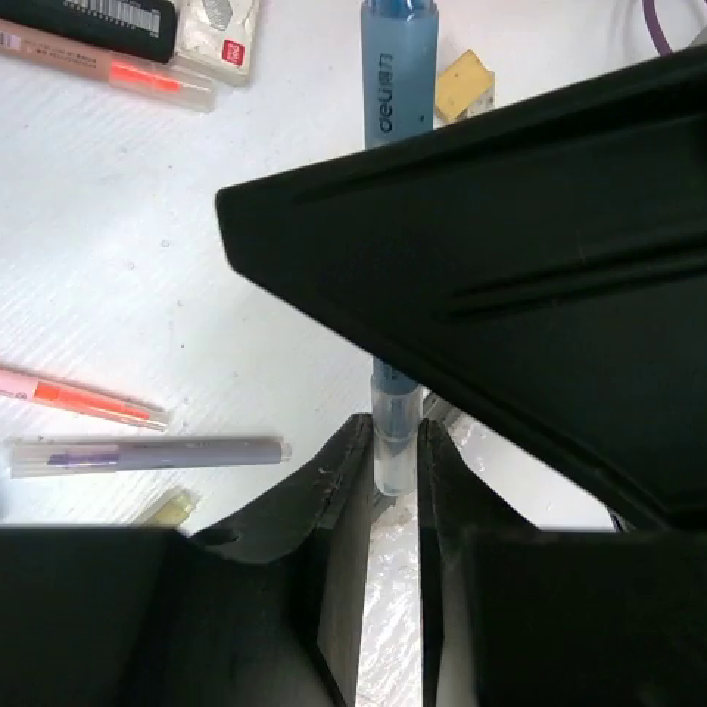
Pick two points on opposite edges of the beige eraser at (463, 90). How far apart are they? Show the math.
Physical span: about 2.2 cm
Endpoints: (445, 70), (473, 102)
Span in pixels = sqrt((473 - 445)^2 + (102 - 70)^2) = 43 px
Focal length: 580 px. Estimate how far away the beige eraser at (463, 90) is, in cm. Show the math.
Distance from the camera = focal length * physical span / span in pixels = 580 * 2.2 / 43 = 29.7 cm
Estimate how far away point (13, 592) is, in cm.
3.2
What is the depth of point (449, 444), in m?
0.12
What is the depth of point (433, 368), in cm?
8.4
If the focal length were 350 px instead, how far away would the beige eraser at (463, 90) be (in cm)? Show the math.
Distance from the camera = focal length * physical span / span in pixels = 350 * 2.2 / 43 = 17.9 cm
